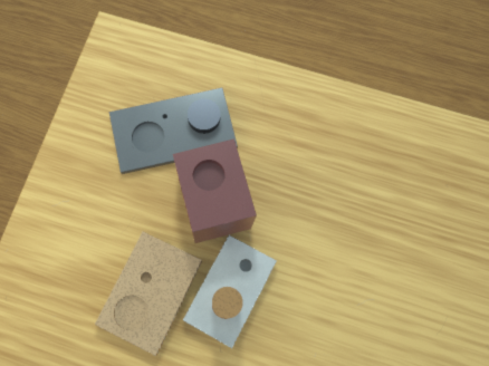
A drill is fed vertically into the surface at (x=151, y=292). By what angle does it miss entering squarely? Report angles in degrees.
0 deg
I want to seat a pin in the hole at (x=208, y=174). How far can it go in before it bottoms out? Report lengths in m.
0.008 m
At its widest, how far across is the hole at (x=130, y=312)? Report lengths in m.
0.032 m
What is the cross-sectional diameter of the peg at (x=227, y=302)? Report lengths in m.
0.026 m
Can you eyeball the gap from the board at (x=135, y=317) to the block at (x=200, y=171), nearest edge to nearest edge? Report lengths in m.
0.013 m
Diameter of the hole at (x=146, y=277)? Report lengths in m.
0.011 m
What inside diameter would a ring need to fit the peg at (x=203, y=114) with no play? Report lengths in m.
0.034 m
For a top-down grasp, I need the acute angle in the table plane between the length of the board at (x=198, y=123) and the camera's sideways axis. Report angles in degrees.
14 deg
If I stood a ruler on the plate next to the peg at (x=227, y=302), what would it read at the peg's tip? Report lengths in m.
0.057 m
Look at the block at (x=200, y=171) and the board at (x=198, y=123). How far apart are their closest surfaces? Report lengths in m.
0.012 m
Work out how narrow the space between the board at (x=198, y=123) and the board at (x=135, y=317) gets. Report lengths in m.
0.066 m
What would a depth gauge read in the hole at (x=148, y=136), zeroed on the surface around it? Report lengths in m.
0.005 m
